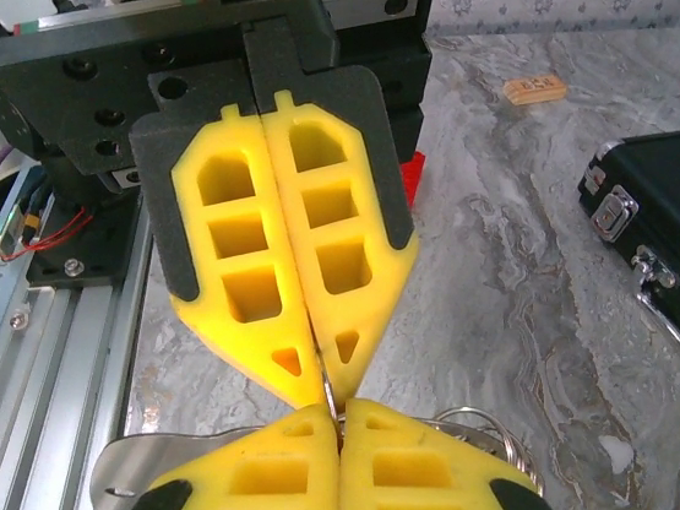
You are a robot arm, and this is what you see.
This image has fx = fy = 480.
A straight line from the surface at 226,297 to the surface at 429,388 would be 0.243 meters long.
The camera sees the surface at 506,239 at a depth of 0.393 meters.
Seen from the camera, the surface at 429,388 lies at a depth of 0.309 meters.
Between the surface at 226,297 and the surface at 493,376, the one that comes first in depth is the surface at 226,297.
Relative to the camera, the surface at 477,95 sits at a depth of 0.530 meters.
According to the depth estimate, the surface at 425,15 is 0.127 meters from the camera.
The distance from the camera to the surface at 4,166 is 0.429 meters.
